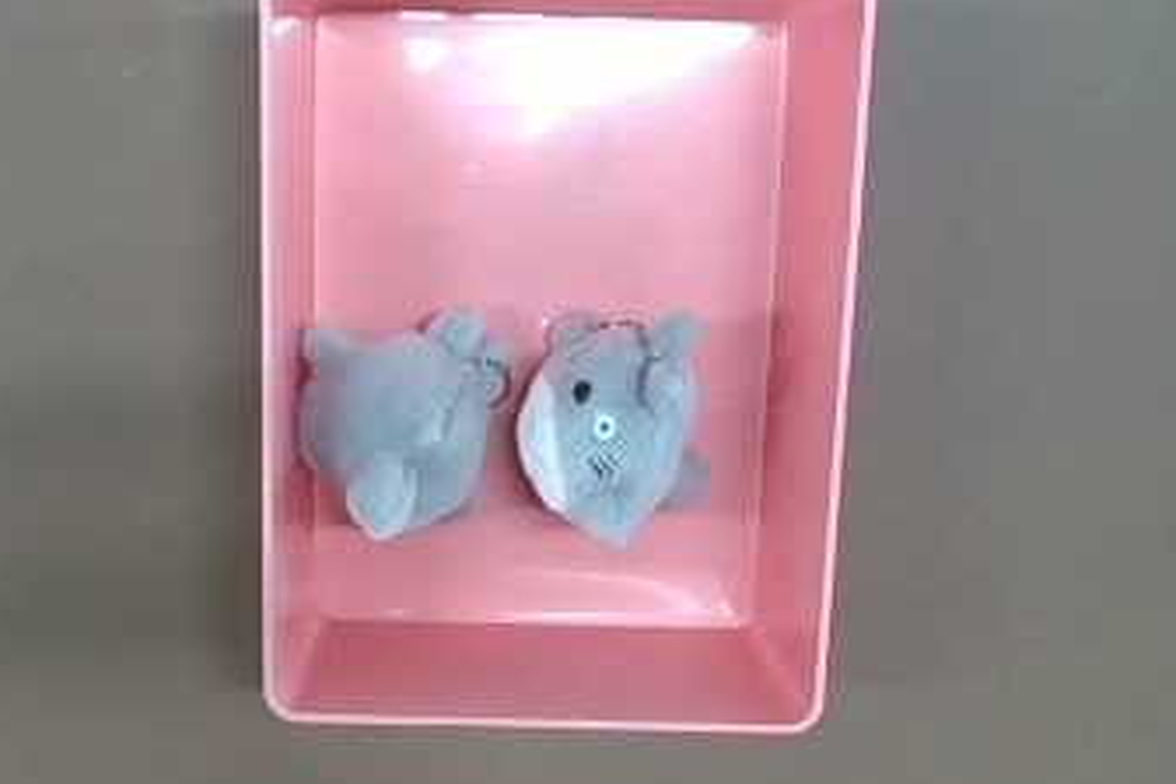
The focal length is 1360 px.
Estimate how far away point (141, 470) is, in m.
0.669
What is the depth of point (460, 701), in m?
0.599
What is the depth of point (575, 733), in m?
0.690
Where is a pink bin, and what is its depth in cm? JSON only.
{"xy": [813, 351], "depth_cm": 59.0}
